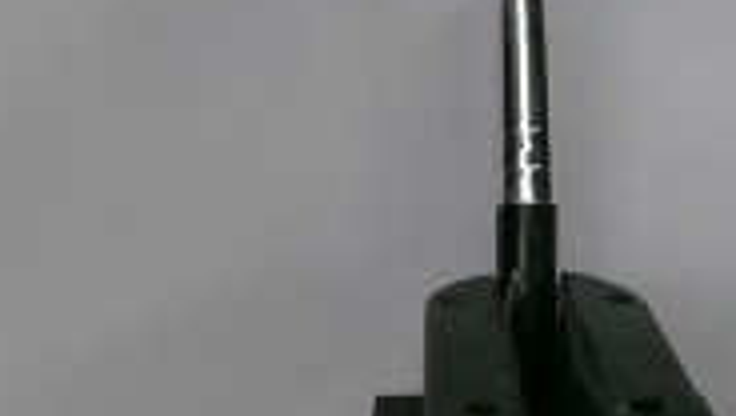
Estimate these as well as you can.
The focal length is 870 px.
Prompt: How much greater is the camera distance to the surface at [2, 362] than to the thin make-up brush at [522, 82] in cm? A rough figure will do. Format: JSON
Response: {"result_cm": 4}

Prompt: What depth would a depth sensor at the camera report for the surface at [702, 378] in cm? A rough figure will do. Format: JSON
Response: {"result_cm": 12}

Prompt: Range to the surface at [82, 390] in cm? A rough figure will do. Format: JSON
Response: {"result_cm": 13}

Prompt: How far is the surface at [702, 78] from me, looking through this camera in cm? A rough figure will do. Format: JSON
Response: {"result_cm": 13}

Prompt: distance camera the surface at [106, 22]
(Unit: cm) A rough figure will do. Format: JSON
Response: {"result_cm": 14}

